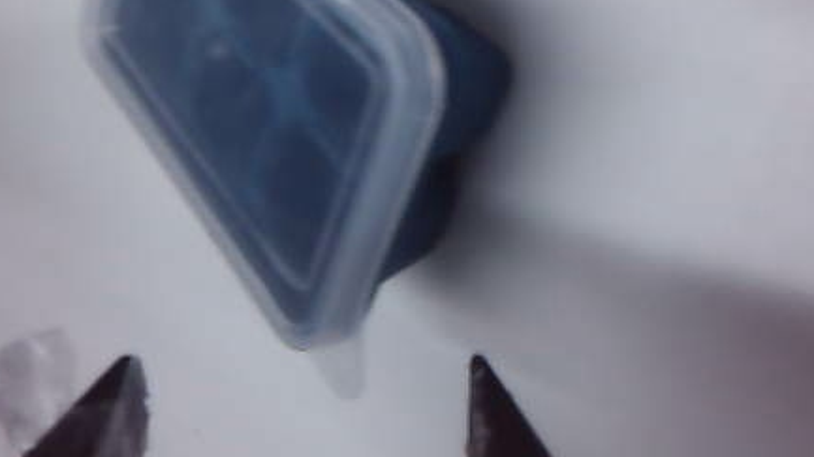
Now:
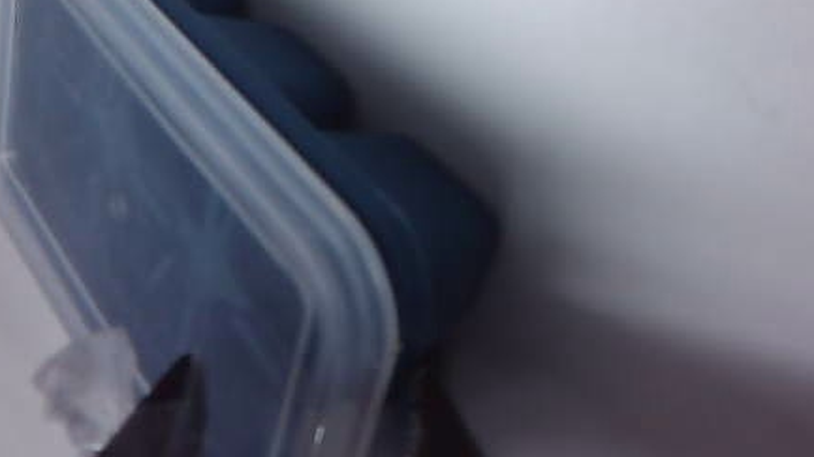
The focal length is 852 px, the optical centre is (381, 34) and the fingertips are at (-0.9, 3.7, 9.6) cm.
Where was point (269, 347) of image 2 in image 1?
[334, 139]
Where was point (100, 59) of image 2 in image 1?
out of view
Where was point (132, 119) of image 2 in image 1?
out of view
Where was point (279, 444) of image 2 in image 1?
[343, 192]
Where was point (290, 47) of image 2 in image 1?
out of view
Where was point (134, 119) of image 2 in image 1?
out of view
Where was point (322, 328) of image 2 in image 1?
[383, 92]
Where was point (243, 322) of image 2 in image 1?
[313, 128]
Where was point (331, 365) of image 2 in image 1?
[393, 119]
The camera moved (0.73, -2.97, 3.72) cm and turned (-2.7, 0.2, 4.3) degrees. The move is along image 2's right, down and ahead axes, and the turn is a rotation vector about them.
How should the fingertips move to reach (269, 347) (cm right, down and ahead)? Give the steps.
Same point in image 1: (334, 139)
Lens distortion: small
With the camera's turn undone = (334, 139) rotated by (2.7, -0.2, -4.3) degrees = (338, 102)
Disparity in y = 102 − 347 = -245 px
Pixels from centre = 102 − 34 = 68 px
Depth = (focal length × move down − pixels from centre × move ahead) ÷ disparity = (852 × (-2.97) − 68 × 3.72) ÷ (-245) = (-2530.44 − 252.96) ÷ (-245) = -2783.4 ÷ (-245) = 11.4 cm
Right of the camera = (x − centre x) × depth ÷ focal length = (269 − 381) × 11.4 ÷ 852 = -1.5 cm
Down from the camera = (y − centre y) × depth ÷ focal length = (347 − 34) × 11.4 ÷ 852 = 4.2 cm
From the fingertips = (right, down, depth) − fingertips = (-1.5, 4.2, 11.4) − (-0.9, 3.7, 9.6) = (-0.6, 0.5, 1.8) cm
Between the fingers? maybe
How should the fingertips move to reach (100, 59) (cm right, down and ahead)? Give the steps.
Same point in image 1: out of view, so can't triangulate
Depth by eye ≈ 13.9 cm
Right of the camera = (x − centre x) × depth ÷ focal length = (100 − 381) × 13.9 ÷ 852 = -4.6 cm
Down from the camera = (y − centre y) × depth ÷ focal length = (59 − 34) × 13.9 ÷ 852 = 0.4 cm
From the fingertips = (right, down, depth) − fingertips = (-4.6, 0.4, 13.9) − (-0.9, 3.7, 9.6) = (-3.7, -3.3, 4.3) cm
Between the fingers? no
